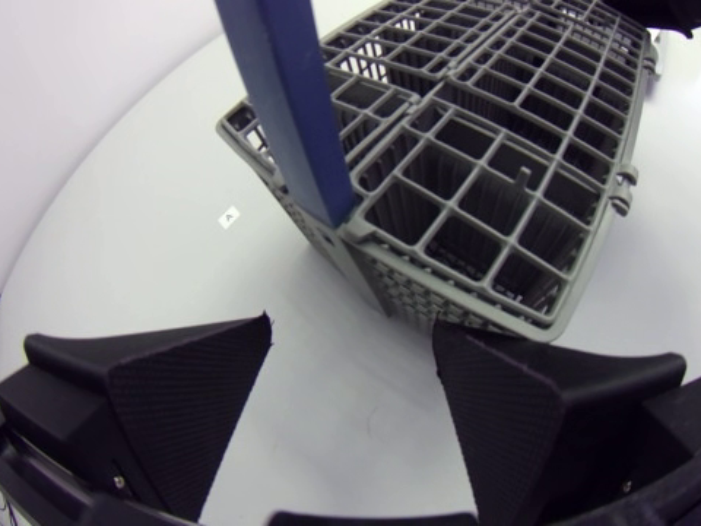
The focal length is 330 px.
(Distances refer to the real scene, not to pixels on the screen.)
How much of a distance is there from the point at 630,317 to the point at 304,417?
219 mm

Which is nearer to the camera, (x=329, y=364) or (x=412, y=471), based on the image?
(x=412, y=471)

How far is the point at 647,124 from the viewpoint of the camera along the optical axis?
0.202 metres

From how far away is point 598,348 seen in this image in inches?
6.21

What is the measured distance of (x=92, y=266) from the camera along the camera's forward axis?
288 millimetres

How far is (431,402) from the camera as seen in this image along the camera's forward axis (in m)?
0.174

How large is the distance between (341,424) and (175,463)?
5.52 inches

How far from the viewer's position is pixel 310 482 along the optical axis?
0.556 ft

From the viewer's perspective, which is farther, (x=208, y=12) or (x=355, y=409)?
(x=208, y=12)

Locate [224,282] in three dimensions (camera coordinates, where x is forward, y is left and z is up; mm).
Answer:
(237, 95, -16)

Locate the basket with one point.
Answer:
(506, 161)

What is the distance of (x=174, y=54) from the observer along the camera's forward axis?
423 millimetres

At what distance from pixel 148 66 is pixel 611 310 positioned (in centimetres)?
66.2

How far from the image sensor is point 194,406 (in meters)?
0.065

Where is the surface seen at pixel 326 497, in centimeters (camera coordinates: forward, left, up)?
(16.4, 1.7, -14.2)

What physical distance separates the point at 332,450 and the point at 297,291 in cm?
10.6

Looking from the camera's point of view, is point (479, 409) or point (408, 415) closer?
point (479, 409)

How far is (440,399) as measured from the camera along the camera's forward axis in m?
0.173
